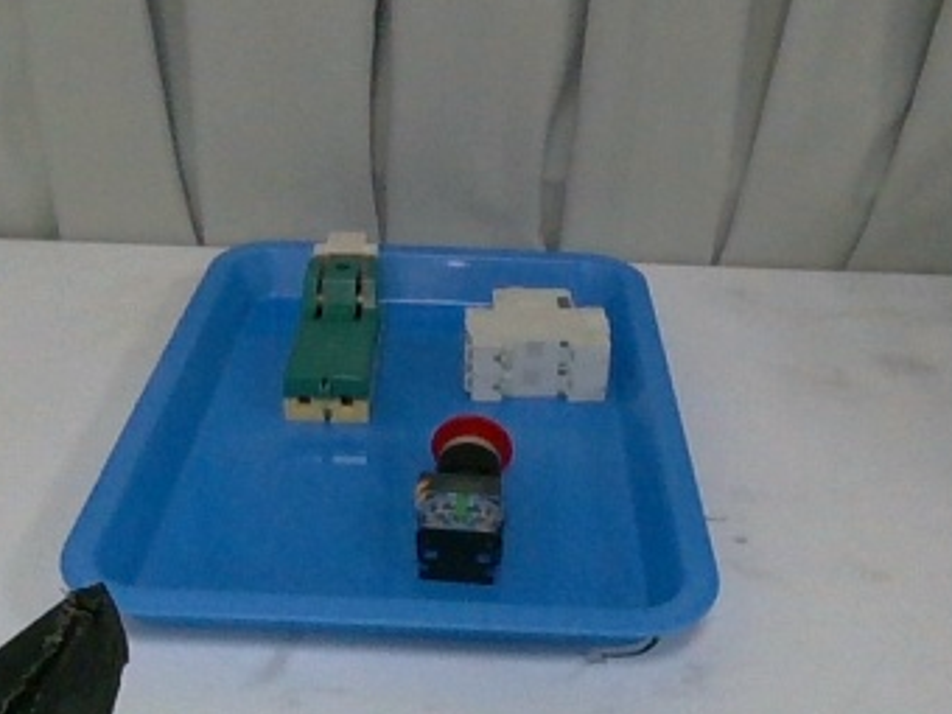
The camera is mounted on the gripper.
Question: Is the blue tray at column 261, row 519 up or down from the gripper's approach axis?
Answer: down

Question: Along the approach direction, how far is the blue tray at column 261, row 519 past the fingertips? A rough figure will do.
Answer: 34 cm

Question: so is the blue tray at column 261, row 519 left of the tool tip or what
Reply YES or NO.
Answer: YES

